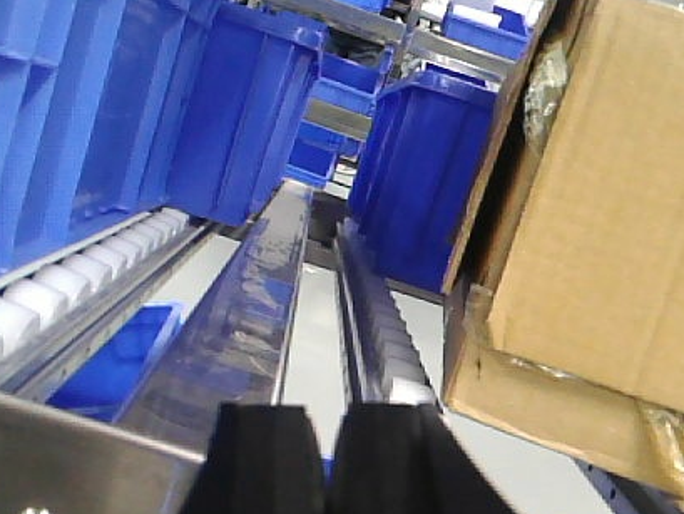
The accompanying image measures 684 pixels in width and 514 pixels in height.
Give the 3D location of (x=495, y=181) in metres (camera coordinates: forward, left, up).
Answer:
(0.403, -0.075, 0.036)

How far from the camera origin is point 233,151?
2.168 feet

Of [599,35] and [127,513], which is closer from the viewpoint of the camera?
[127,513]

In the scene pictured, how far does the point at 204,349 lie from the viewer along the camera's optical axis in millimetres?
279

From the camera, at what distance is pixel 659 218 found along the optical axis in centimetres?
34.7

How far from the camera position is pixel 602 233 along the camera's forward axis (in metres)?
0.35

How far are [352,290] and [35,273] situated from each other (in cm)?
33.1

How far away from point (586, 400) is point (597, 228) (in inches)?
2.97

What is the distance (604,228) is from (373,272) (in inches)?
14.52

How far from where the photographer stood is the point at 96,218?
440 mm

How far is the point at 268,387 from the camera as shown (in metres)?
0.27

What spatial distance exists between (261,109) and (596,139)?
0.36m

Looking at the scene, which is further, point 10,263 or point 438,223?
point 438,223

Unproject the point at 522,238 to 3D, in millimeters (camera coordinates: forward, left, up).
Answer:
(350, -76, 8)

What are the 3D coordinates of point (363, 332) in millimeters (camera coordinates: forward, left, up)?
(532, -14, -48)

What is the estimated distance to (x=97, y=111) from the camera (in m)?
0.37

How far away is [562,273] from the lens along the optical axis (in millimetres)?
351

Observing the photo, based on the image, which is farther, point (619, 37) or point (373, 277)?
point (373, 277)

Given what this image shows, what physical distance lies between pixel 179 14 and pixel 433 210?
28.0 centimetres

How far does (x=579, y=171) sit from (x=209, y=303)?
0.531ft

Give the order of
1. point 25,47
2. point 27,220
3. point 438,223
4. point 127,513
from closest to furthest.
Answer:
point 127,513 → point 25,47 → point 27,220 → point 438,223

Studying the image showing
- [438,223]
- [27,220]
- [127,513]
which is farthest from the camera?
[438,223]

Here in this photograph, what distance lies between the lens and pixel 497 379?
36.8 centimetres
